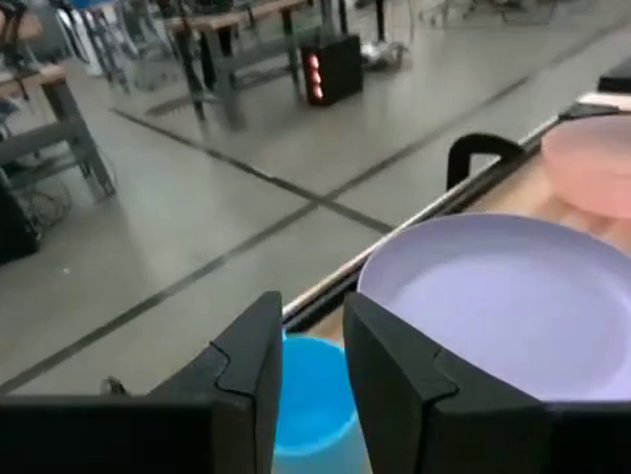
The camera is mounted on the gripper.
Q1. What's the distance from my viewpoint to the blue mug @ column 321, row 448?
A1. approx. 232 mm

Q2. If you want to line up with the blue mug @ column 321, row 448, is it a left or a right move?
A2. right

Q3. How far must the end effector move forward until its tips are level with the lavender plate @ column 517, row 290?
A3. approx. 281 mm

Q4. How far is the blue mug @ column 321, row 448 from the tool's pointing line, up or down, in the wrist camera image?
A4. down 131 mm

Q5. Please say if the lavender plate @ column 517, row 290 is on the left or right of the tool.
A5. right

